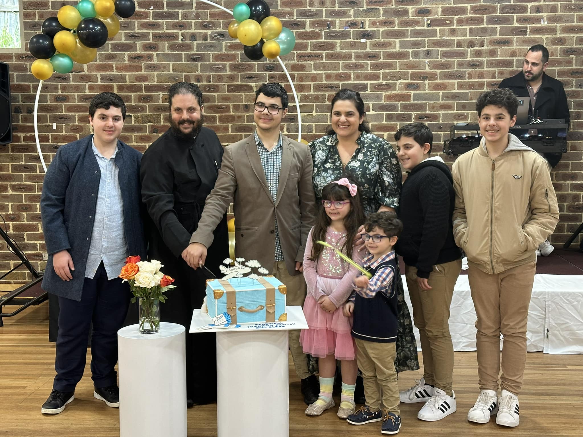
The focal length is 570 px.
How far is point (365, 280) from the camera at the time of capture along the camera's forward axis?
2637 millimetres

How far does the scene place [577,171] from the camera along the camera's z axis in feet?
17.4

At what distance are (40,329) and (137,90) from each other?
2289mm

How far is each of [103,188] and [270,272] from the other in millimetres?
949

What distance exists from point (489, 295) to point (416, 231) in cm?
47

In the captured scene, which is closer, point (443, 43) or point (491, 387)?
point (491, 387)

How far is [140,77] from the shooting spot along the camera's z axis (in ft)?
17.4

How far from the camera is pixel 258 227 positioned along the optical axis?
2.89m

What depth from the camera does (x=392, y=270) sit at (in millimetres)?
2648

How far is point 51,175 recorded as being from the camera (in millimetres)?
2881

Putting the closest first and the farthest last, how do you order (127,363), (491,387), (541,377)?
(127,363) < (491,387) < (541,377)

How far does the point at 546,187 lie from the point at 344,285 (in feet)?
3.47

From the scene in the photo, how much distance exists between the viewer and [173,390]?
96.7 inches

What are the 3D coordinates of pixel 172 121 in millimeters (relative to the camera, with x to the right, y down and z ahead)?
(-610, -496, 2932)

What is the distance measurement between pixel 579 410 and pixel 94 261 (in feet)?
8.48

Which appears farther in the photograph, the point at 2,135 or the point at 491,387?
the point at 2,135

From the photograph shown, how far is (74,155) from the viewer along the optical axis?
2877mm

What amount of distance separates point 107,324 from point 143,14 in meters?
3.31

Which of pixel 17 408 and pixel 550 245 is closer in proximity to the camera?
pixel 17 408

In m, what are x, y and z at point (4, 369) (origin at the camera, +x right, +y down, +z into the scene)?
(-1.78, 0.93, 3.54)

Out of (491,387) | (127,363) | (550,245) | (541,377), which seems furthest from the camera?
(550,245)

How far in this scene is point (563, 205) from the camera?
5344 mm

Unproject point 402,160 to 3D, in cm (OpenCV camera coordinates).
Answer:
(57, -29, 292)
